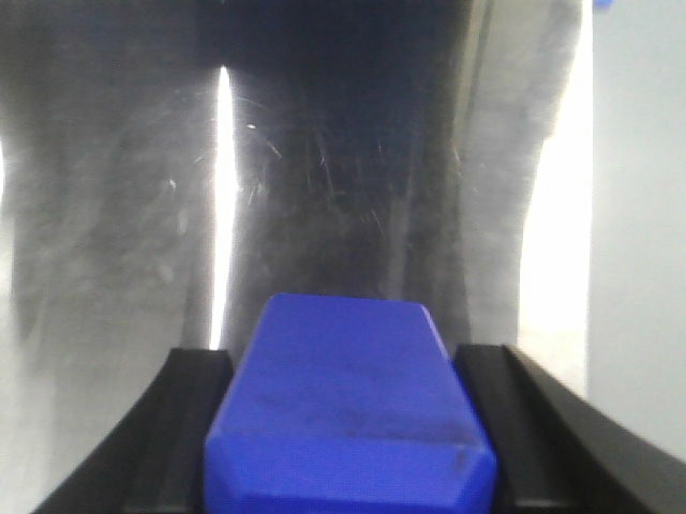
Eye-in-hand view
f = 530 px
is the point at (274, 327) nearer to camera compared to the point at (341, 57)
Reply YES or NO. Answer: YES
What's the camera depth reading for the bare steel tabletop seen at (354, 161), in centimetres? Answer: 25.6 centimetres
Estimate the real-world distance between the bare steel tabletop seen at (354, 161) and the point at (579, 123). Report lengths in centimetres. Answer: 11.1 centimetres
Could you estimate how far the point at (579, 123) is from the camera, in centimetres? Answer: 26.1 centimetres
Compare the depth of the point at (385, 421) and the point at (203, 311); which is closer to the camera? Answer: The point at (385, 421)
